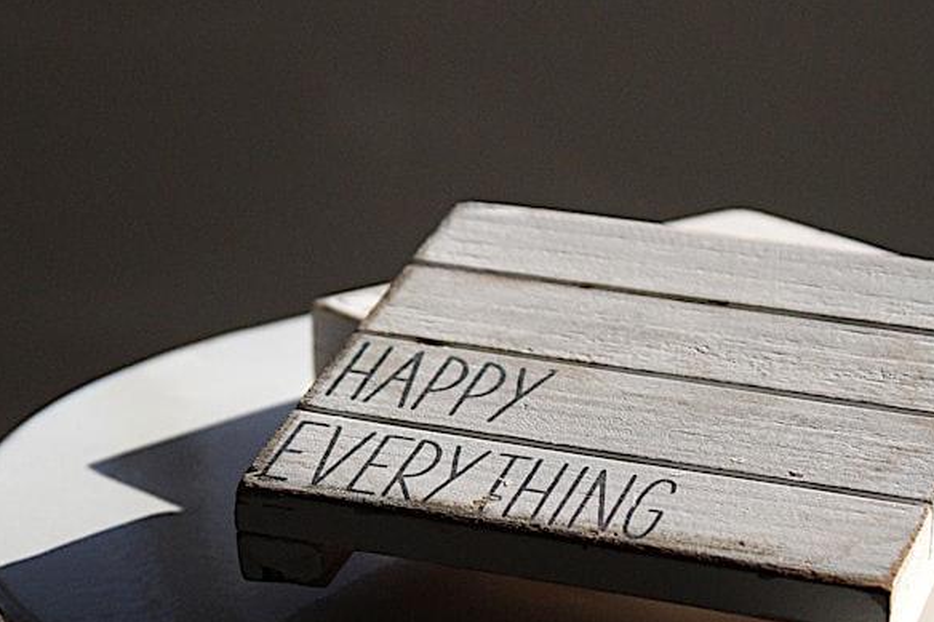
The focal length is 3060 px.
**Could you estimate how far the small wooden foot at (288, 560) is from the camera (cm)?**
about 43.7 centimeters

